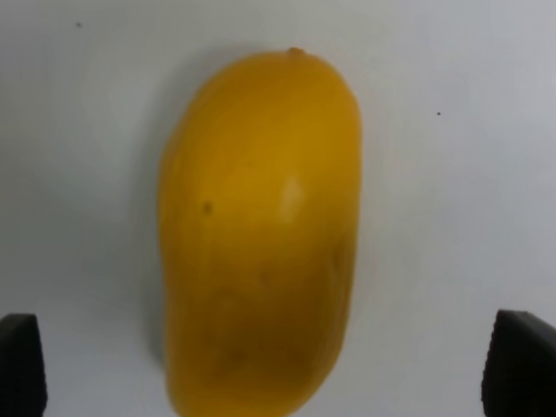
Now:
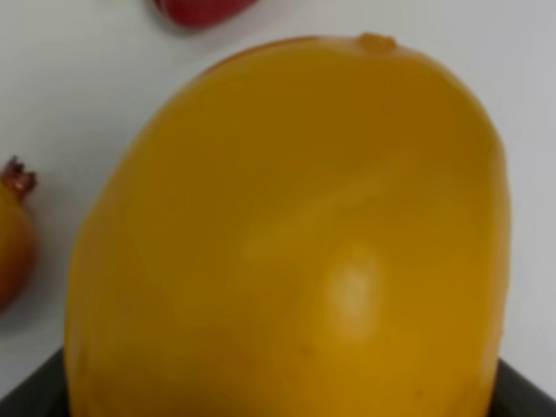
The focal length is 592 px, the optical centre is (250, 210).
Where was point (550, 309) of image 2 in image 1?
[529, 101]
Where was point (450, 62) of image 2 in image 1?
out of view
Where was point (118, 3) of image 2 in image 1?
out of view
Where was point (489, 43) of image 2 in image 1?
out of view
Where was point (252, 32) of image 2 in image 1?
out of view
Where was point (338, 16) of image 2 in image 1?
out of view
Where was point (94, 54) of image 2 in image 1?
out of view
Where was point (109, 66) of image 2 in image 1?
out of view
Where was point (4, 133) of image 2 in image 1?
out of view
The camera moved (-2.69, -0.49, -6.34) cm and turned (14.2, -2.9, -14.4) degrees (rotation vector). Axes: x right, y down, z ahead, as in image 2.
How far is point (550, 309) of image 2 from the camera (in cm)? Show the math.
Match in image 1: (529, 101)
Lens distortion: small
Without the rotation = (529, 101) rotated by (-14.2, 2.9, 14.4) degrees = (567, 325)
Shift in x = 567 - 550 = 17 px
Pixels from centre = 567 - 250 = 317 px
Depth = (focal length · move right - pixels from centre · move ahead) / shift = (592 · (-2.69) - 317 · (-6.34)) / 17 = (-1592.48 - (-2009.78)) / 17 = 417.3 / 17 = 24.5 cm
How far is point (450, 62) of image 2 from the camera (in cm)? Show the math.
Match in image 1: out of view, so can't triangulate
Depth ≈ 25.4 cm
